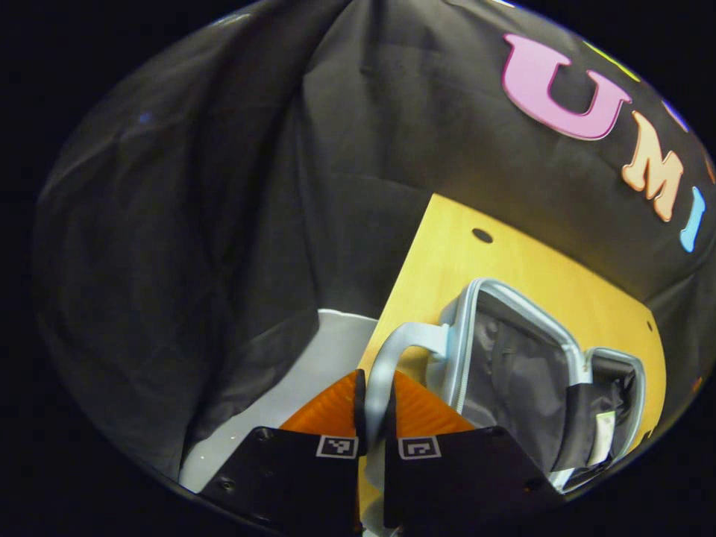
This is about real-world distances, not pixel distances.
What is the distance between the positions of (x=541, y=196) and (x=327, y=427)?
649 millimetres

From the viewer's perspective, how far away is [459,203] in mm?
565

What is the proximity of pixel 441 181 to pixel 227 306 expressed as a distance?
2.143 ft

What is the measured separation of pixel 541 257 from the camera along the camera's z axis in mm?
459

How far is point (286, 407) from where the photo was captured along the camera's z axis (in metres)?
0.712

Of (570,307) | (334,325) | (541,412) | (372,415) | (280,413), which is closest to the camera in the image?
(372,415)

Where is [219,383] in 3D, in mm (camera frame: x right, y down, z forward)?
(-451, 407, 583)

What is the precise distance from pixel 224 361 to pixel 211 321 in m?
0.199

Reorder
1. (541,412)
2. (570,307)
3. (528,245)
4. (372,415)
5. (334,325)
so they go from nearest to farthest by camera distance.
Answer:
(372,415), (541,412), (570,307), (528,245), (334,325)

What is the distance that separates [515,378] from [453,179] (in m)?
0.514

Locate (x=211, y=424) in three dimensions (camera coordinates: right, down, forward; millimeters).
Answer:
(-558, 634, 561)

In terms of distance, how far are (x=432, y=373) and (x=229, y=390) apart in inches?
30.38

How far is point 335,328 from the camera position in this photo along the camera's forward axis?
3.165 ft

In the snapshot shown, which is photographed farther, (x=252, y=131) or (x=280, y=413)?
(x=280, y=413)

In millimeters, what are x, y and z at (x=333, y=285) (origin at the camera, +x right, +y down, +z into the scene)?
(-90, 70, 878)

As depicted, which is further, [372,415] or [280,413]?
[280,413]

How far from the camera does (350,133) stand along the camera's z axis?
1.582 ft

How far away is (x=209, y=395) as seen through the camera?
542mm

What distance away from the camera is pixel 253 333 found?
26.97 inches

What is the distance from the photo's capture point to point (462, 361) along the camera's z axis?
0.492 feet

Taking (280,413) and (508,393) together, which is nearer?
(508,393)

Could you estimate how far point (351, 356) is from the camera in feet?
2.932

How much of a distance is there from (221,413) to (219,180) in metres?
0.844
